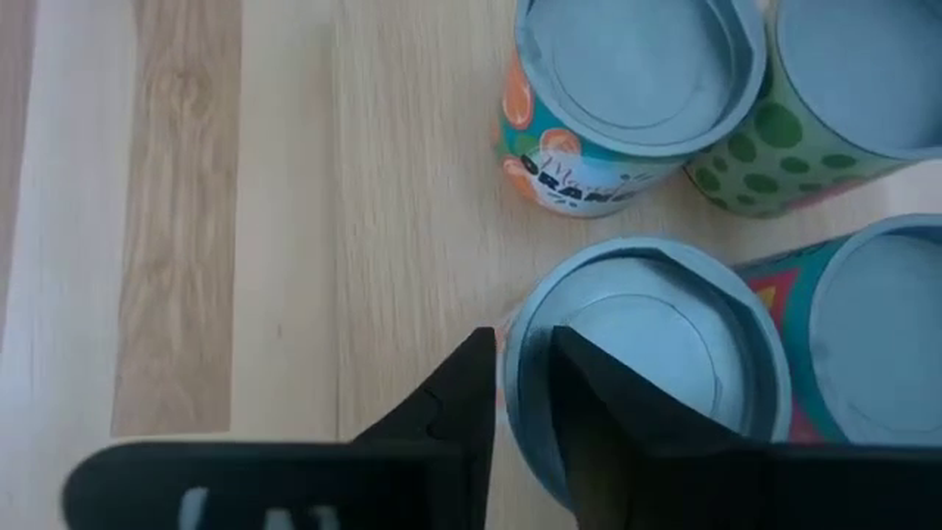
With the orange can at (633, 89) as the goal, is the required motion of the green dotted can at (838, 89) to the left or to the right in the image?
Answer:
left
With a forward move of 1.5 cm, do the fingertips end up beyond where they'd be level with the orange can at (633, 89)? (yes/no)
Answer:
no
